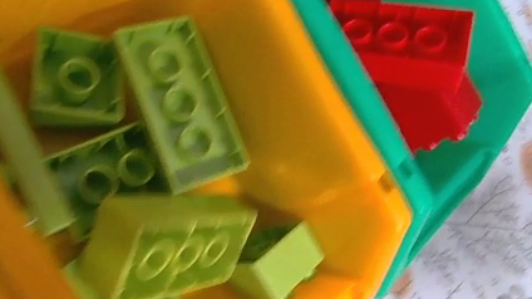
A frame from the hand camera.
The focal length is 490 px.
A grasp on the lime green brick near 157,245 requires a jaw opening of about 36 mm.
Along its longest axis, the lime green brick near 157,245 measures 65 mm.
